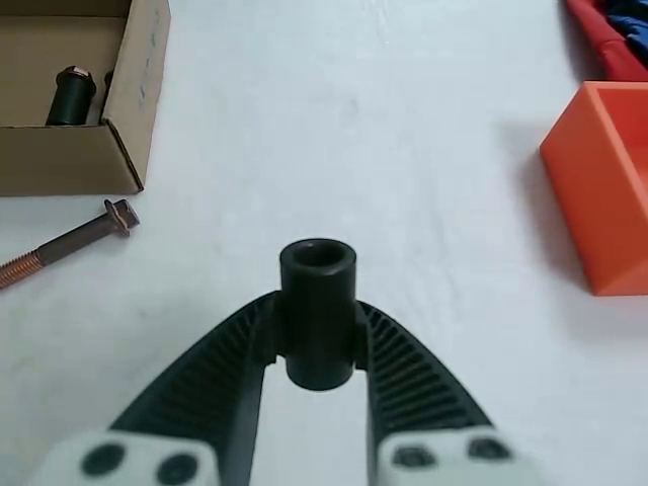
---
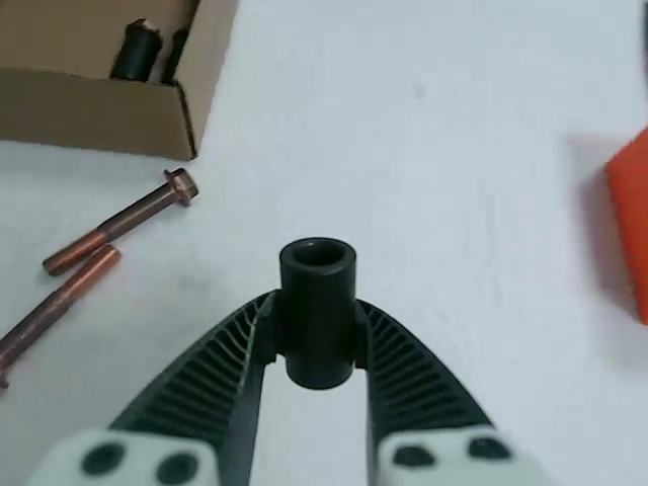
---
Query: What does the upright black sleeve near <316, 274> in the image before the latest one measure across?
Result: 21 millimetres
